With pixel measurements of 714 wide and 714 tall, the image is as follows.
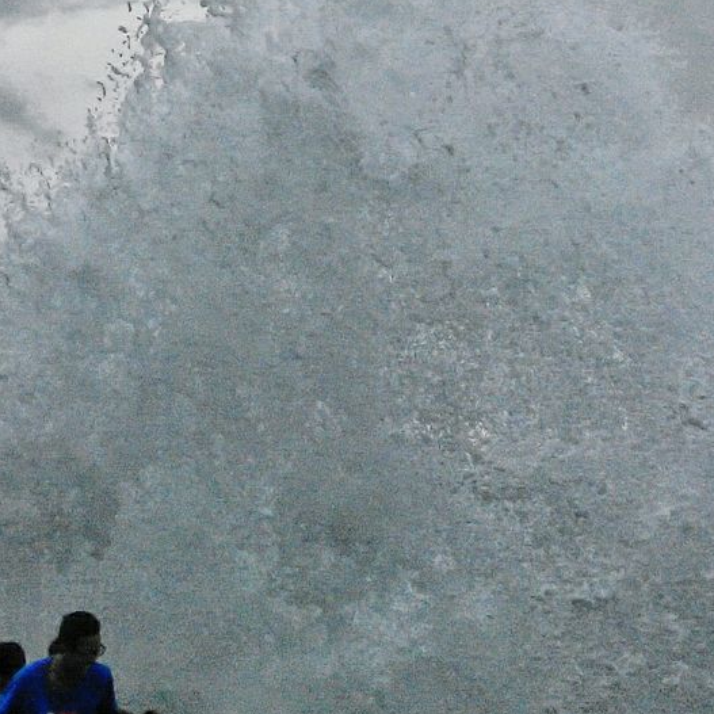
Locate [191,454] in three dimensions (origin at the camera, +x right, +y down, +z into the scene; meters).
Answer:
(-1.31, 0.77, 16.61)

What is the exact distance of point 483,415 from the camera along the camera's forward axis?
49.7ft

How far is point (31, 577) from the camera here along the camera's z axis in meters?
18.2

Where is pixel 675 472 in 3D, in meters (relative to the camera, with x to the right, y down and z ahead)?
(2.22, 0.80, 14.74)

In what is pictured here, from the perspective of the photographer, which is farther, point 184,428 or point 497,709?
point 184,428

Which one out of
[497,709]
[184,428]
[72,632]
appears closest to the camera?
[72,632]

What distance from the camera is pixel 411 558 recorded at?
1502cm

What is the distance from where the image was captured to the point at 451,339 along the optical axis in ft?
51.1

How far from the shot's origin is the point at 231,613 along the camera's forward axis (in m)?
15.6

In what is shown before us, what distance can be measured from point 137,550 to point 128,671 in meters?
0.99

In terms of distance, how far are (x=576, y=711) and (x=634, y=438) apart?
1.98 metres

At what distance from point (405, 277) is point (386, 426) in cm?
123

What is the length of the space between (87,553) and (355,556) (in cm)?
312

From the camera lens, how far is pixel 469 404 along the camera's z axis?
15238mm

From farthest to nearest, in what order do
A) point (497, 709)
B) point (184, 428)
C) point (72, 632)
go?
1. point (184, 428)
2. point (497, 709)
3. point (72, 632)

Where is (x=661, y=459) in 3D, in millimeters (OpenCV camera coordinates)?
(2129, 720, 14755)

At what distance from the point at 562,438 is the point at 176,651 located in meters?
3.40

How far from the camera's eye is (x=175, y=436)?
16.8 metres

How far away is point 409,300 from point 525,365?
1.19m

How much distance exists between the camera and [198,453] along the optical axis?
54.3 ft

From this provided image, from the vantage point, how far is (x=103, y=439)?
17.7 meters

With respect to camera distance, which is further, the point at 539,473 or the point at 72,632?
the point at 539,473
